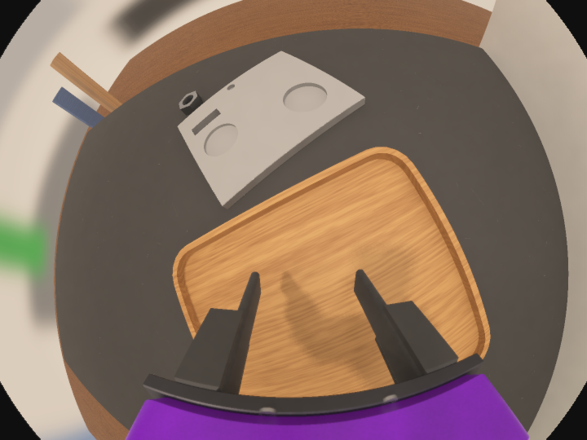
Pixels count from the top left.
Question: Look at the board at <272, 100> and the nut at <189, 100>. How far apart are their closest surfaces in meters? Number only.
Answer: 0.012

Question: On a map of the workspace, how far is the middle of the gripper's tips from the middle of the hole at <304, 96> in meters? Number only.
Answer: 0.189

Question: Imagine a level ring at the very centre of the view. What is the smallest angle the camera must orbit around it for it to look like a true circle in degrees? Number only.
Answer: 18

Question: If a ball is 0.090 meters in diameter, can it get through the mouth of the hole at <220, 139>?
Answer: no

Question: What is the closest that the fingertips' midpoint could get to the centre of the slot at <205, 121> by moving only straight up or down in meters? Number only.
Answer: 0.224

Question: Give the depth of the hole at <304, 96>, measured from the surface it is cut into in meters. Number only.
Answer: 0.006

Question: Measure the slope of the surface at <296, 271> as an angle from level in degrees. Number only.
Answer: 0

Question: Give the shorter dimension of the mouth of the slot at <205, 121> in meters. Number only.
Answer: 0.016

